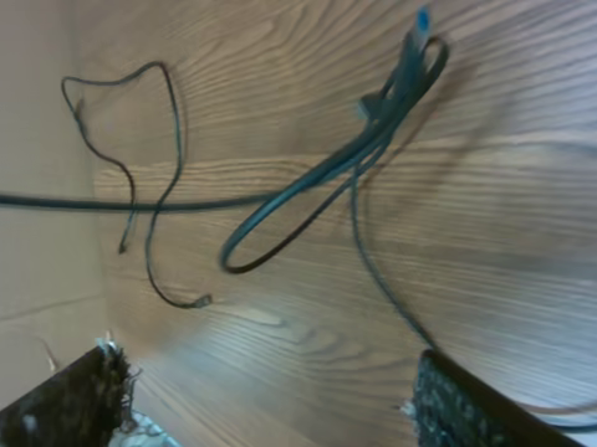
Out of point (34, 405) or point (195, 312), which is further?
point (195, 312)

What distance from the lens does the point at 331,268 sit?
0.36 meters

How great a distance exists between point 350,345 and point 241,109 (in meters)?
0.25

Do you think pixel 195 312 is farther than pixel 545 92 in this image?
Yes

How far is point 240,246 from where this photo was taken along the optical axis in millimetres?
439

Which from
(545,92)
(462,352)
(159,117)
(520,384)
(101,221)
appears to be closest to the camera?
(545,92)

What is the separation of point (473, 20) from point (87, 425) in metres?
0.28

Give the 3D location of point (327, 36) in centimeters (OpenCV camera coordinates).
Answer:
(2.3, -15.1, 32.5)

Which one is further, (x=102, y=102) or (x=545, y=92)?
(x=102, y=102)

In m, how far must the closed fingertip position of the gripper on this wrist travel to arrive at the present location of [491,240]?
0.21

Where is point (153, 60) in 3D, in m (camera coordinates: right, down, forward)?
(-0.187, -0.211, 0.508)

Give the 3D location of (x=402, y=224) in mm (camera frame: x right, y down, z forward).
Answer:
(77, 0, 305)

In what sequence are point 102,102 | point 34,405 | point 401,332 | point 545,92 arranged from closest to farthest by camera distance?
1. point 34,405
2. point 545,92
3. point 401,332
4. point 102,102

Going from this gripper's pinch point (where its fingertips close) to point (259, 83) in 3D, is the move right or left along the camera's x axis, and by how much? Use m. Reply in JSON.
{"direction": "left", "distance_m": 0.032}

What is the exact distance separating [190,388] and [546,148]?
51.8 centimetres

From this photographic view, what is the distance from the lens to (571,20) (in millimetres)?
221

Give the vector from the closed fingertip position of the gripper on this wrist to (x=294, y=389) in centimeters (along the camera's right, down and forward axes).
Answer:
(0.1, 13.5, 31.8)

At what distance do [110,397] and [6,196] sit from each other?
27.40 inches

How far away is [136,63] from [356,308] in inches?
17.49

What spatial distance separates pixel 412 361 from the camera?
31.6cm

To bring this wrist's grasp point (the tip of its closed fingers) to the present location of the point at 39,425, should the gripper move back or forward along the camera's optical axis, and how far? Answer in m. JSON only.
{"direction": "back", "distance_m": 0.036}

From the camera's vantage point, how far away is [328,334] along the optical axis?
37.0 centimetres

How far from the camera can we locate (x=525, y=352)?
26.0 centimetres

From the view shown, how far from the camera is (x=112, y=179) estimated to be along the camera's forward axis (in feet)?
2.11

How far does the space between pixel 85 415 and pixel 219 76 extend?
0.40 m

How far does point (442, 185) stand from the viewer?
0.28 metres

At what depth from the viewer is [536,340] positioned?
25.5 cm
